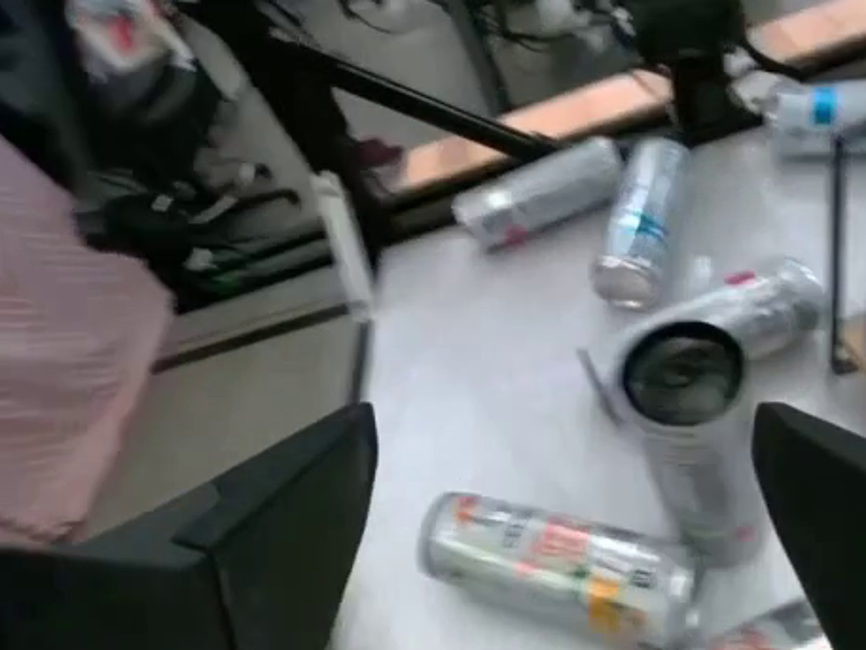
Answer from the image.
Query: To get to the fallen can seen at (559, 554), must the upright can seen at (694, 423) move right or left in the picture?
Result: Left
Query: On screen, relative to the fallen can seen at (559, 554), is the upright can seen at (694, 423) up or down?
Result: Up
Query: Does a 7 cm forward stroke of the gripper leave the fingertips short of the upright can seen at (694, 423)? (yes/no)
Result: Yes
